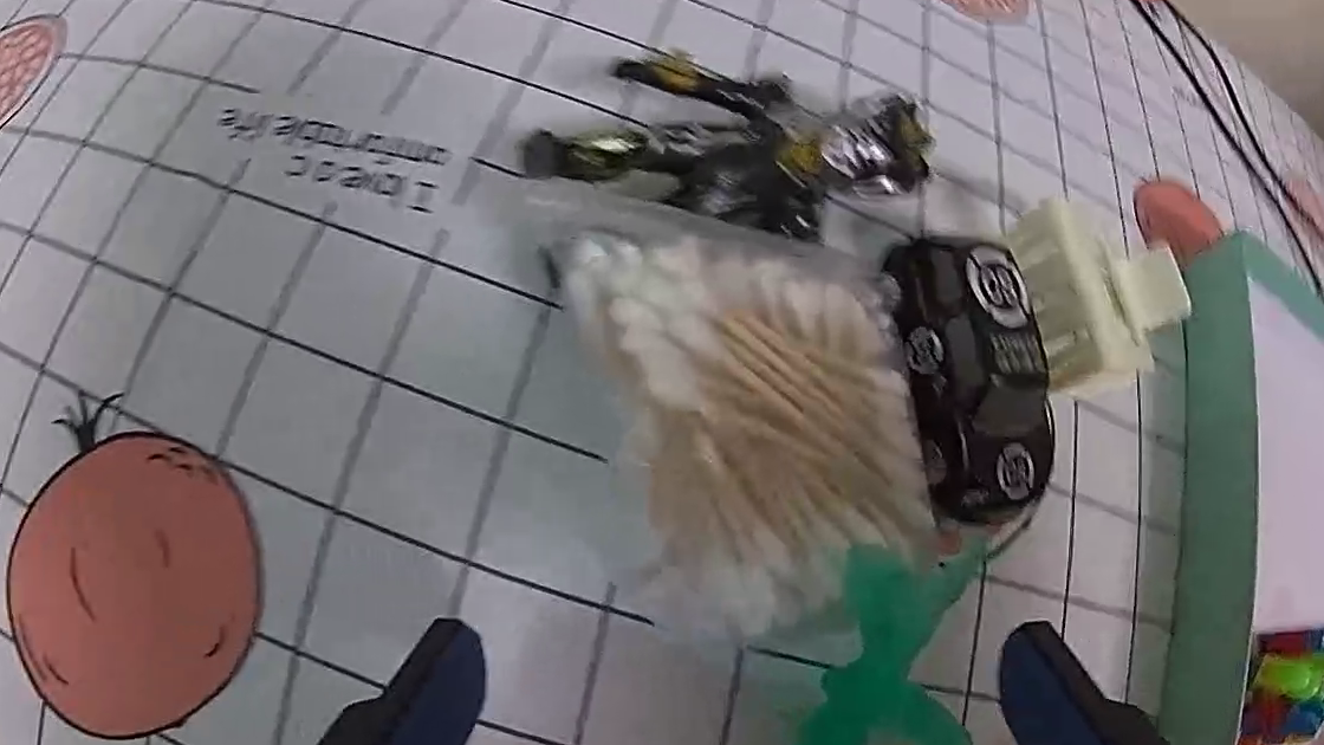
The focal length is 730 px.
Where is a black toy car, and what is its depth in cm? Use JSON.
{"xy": [977, 376], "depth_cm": 15.3}
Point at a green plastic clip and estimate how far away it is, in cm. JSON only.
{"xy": [883, 672], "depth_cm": 13.2}
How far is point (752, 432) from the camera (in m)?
0.126
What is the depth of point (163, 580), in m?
0.109
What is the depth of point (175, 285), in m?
0.124
